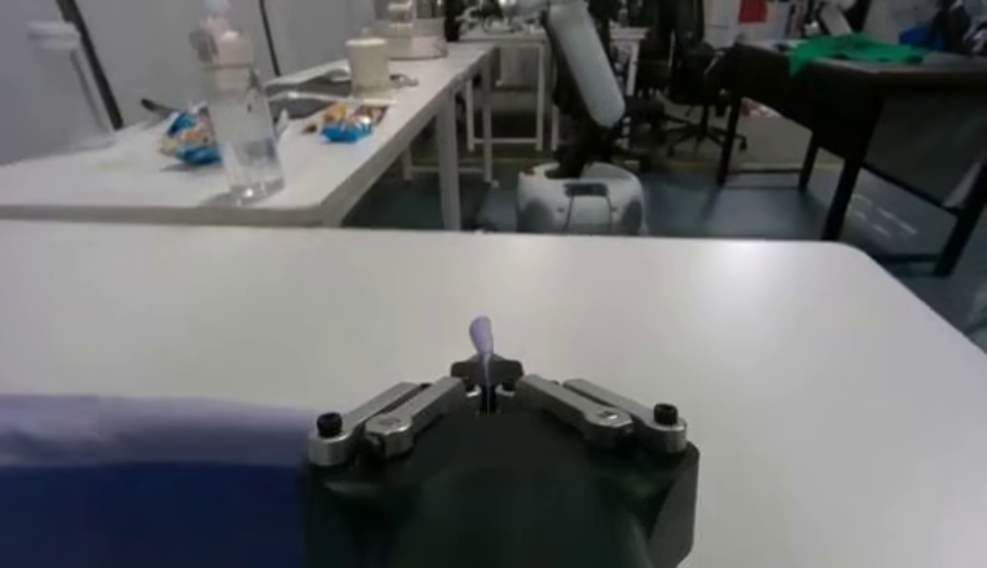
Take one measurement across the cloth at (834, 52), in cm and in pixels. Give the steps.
Real size: about 47.8 cm
Opposite edges: (790, 58), (903, 45)
Size in the image = sqrt((903 - 790)^2 + (58 - 45)^2) = 114 px
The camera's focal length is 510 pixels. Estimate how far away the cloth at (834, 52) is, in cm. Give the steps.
Distance from the camera = focal length * real size / size in the image = 510 * 47.8 / 114 = 213.8 cm
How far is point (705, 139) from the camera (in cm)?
371.3
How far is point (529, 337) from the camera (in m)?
0.388
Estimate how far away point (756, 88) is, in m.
2.408
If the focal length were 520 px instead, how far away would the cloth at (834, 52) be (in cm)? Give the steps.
Distance from the camera = focal length * real size / size in the image = 520 * 47.8 / 114 = 218.0 cm
